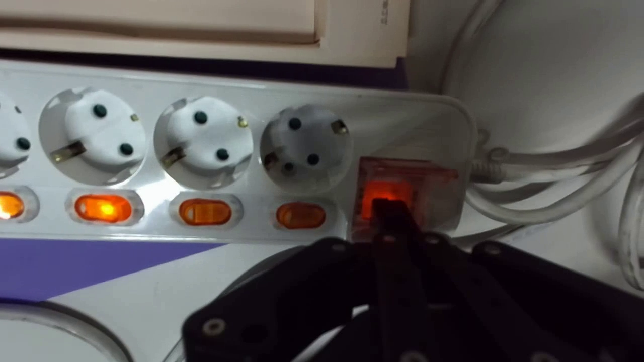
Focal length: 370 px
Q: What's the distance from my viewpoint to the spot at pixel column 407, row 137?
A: 6 inches
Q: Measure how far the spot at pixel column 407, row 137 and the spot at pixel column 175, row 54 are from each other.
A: 4 inches
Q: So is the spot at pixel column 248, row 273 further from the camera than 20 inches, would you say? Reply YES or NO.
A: NO
